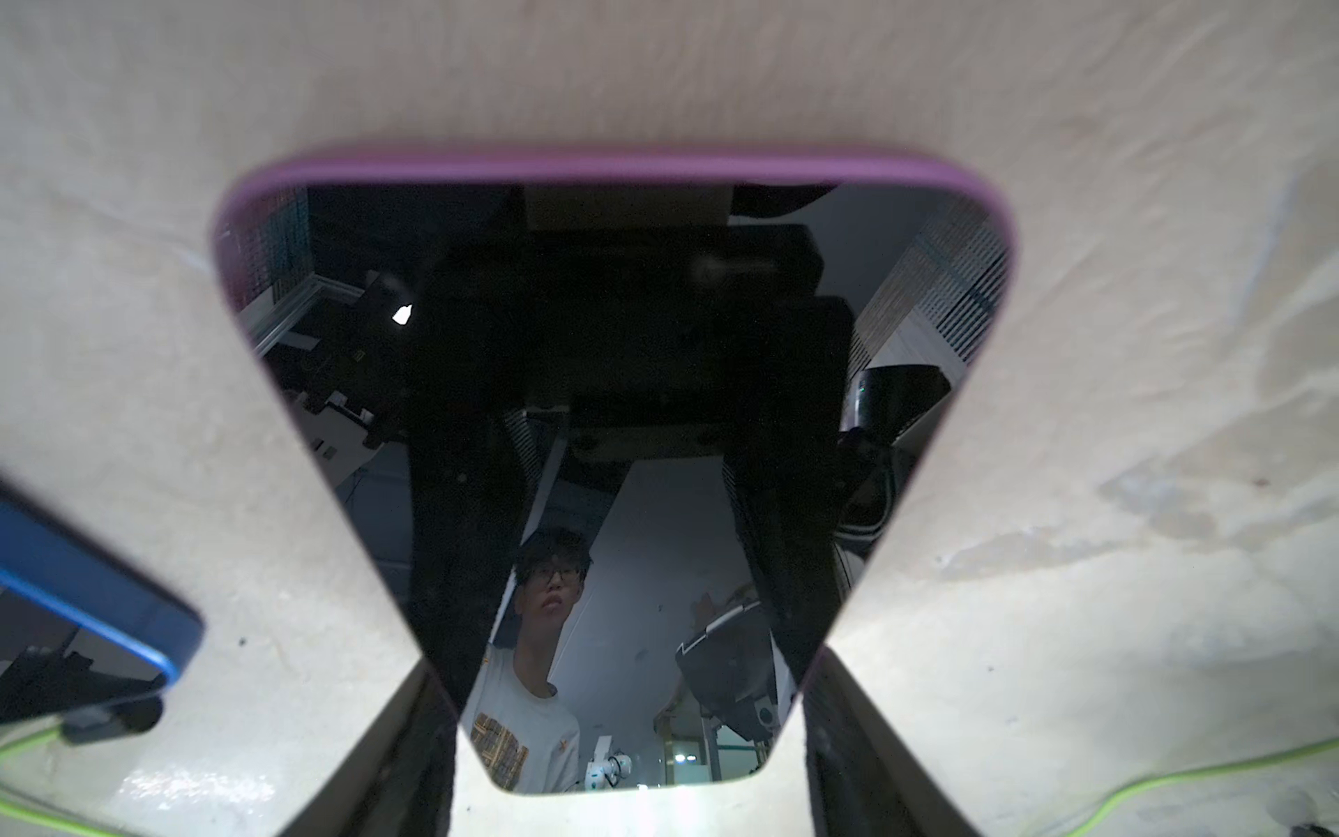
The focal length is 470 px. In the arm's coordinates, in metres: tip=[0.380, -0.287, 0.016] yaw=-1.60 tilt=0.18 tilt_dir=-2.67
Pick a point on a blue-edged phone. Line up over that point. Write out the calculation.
Blue-edged phone: pixel (100, 640)
Spot straight below the gripper: (648, 670)
Error right in the picture ≈ -0.083 m
Error up in the picture ≈ 0.030 m
Picture right, in the arm's axes = (cos(yaw), sin(yaw)) = (cos(-1.60), sin(-1.60)) = (-0.029, -1.000)
Picture up, in the arm's axes = (-sin(yaw), cos(yaw)) = (1.000, -0.029)
Move = error right × picture right + error up × picture up = -0.083 × (-0.029, -1.000) + 0.030 × (1.000, -0.029) = (0.032, 0.082) m
Goal = tip + move = (0.380, -0.287) + (0.032, 0.082) = (0.412, -0.205) m
Distance to move = √(0.032² + 0.082²) = 0.088 m
Lined up already (within 0.02 m)? 0.088 ≥ 0.02, so no
